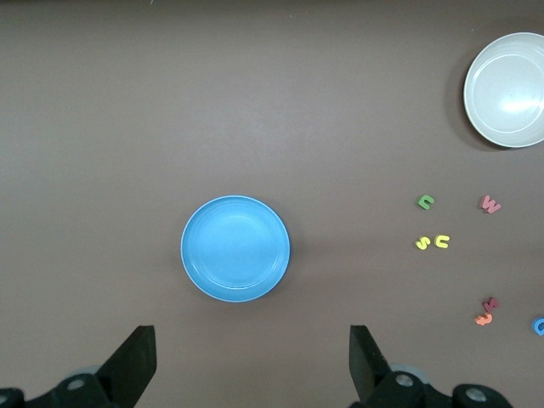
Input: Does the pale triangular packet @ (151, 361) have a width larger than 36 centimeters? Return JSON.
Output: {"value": null}
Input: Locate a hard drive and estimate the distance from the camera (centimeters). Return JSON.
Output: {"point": null, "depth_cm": null}
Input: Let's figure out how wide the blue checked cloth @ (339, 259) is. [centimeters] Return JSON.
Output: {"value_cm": null}
